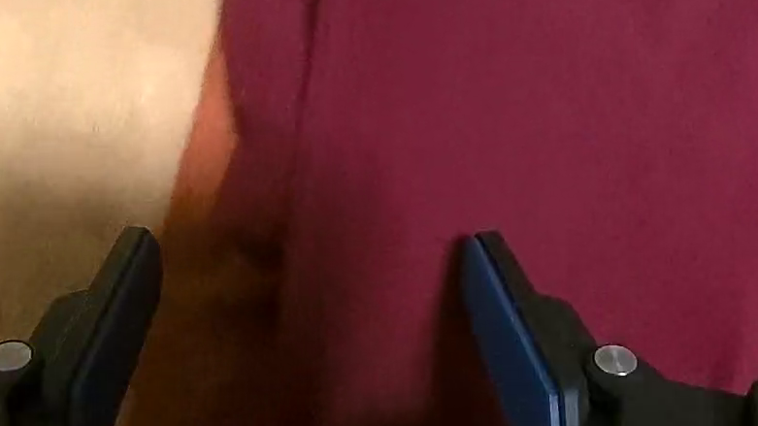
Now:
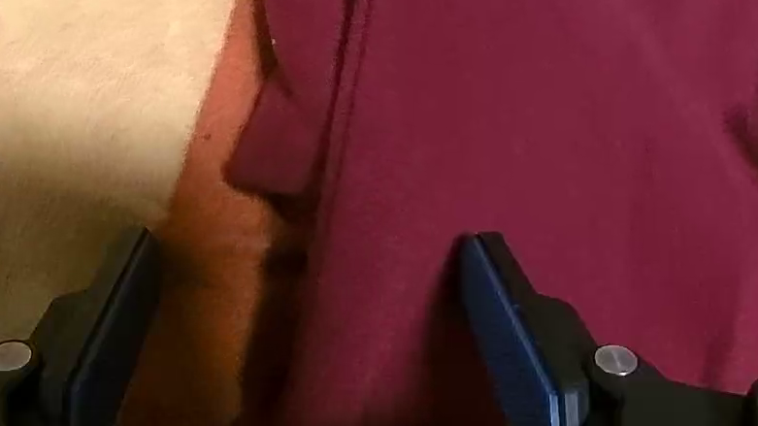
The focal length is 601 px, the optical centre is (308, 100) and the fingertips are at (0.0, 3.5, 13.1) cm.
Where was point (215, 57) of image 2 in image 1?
[191, 115]
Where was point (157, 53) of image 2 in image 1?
[134, 118]
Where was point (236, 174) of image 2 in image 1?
[217, 225]
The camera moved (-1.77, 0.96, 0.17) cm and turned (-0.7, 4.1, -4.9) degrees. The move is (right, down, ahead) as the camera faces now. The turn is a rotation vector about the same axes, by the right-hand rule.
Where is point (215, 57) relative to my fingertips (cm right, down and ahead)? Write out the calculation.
In image 1: (191, 115)
Lens distortion: small
Corrected for the turn = (191, 115) rotated by (0.7, -4.1, 4.9) degrees = (145, 96)
Parallax in x = 145 - 215 = -70 px
Pixels from centre = 145 - 308 = -163 px
Depth = (focal length * move right - pixels from centre * move ahead) / parallax = (601 * (-1.77) - (-163) * 0.17) / (-70) = (-1063.77 - (-27.71)) / (-70) = -1036.06 / (-70) = 14.8 cm
Right of the camera = (x - centre x) * depth / focal length = (215 - 308) * 14.8 / 601 = -2.3 cm
Down from the camera = (y - centre y) * depth / focal length = (57 - 100) * 14.8 / 601 = -1.1 cm
Offset = (right, down, depth) - fingertips = (-2.3, -1.1, 14.8) - (0.0, 3.5, 13.1) = (-2.3, -4.6, 1.7) cm
Would closing now pinch that exact spot? no
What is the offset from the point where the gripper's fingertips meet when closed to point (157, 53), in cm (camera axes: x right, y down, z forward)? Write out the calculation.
In image 1: (134, 118)
Lens distortion: small
Corrected for the turn = (134, 118) rotated by (0.7, -4.1, 4.9) degrees = (86, 94)
Parallax in x = 86 - 157 = -71 px
Pixels from centre = 86 - 308 = -222 px
Depth = (focal length * move right - pixels from centre * move ahead) / parallax = (601 * (-1.77) - (-222) * 0.17) / (-71) = (-1063.77 - (-37.74)) / (-71) = -1026.03 / (-71) = 14.5 cm
Right of the camera = (x - centre x) * depth / focal length = (157 - 308) * 14.5 / 601 = -3.6 cm
Down from the camera = (y - centre y) * depth / focal length = (53 - 100) * 14.5 / 601 = -1.1 cm
Offset = (right, down, depth) - fingertips = (-3.6, -1.1, 14.5) - (0.0, 3.5, 13.1) = (-3.6, -4.6, 1.4) cm
Would closing now pinch that exact spot? no
